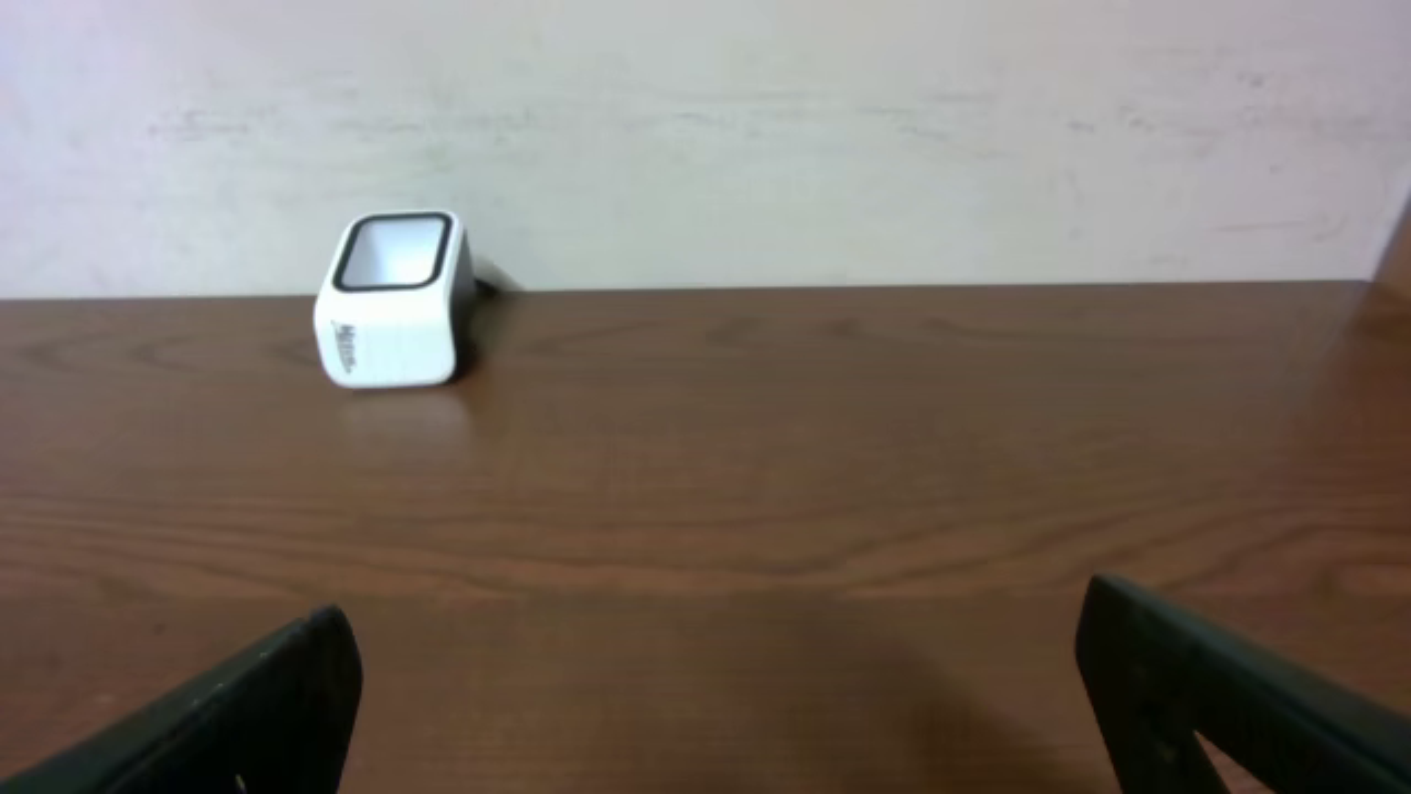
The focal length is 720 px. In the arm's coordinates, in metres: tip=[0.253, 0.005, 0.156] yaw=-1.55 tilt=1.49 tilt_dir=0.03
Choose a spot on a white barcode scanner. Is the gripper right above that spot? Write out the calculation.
White barcode scanner: pixel (393, 301)
Spot straight below the gripper: below the picture
Offset right in the picture ≈ -0.202 m
Offset up in the picture ≈ 0.360 m
Picture right, in the arm's axes = (cos(yaw), sin(yaw)) = (cos(-1.55), sin(-1.55)) = (0.021, -1.000)
Picture up, in the arm's axes = (-sin(yaw), cos(yaw)) = (1.000, 0.021)
Move = offset right · picture right + offset up · picture up = -0.202 · (0.021, -1.000) + 0.360 · (1.000, 0.021) = (0.356, 0.210) m
New position = tip + move = (0.253, 0.005) + (0.356, 0.210) = (0.609, 0.215) m
Length of the move = √(0.356² + 0.210²) = 0.413 m
Lined up (within 0.02 m)? 0.413 ≥ 0.02, so no
